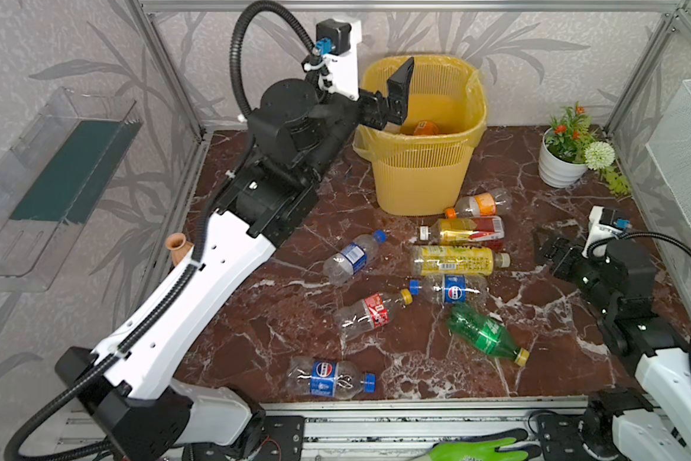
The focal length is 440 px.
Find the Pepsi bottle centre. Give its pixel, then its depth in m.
(444, 289), 0.873 m
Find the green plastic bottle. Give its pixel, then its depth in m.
(488, 334), 0.811 m
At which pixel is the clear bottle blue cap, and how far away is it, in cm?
(351, 258), 91.6 cm
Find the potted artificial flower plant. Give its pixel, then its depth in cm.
(573, 145), 100.0 cm
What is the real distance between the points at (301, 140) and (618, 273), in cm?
48.3
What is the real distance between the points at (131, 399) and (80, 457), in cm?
14.1
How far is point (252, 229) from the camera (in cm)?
44.3
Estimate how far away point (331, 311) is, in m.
0.901
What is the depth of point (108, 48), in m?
0.894
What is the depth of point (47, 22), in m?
0.736
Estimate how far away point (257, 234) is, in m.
0.441
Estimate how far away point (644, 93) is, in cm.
113.6
